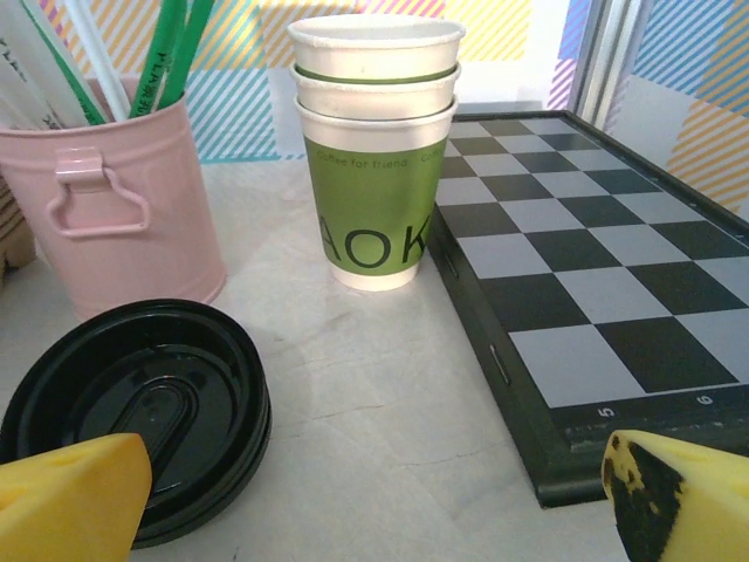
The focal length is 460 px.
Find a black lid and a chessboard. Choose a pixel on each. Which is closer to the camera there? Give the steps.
Black lid: at (167, 371), depth ≈ 19.6 cm
Chessboard: at (593, 274), depth ≈ 23.5 cm
Comparison: 19.6 < 23.5
Closer to the camera: black lid
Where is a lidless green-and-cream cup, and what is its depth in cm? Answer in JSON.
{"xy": [376, 170], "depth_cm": 23.3}
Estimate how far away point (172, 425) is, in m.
0.178
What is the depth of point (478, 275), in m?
0.236
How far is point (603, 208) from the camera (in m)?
0.294
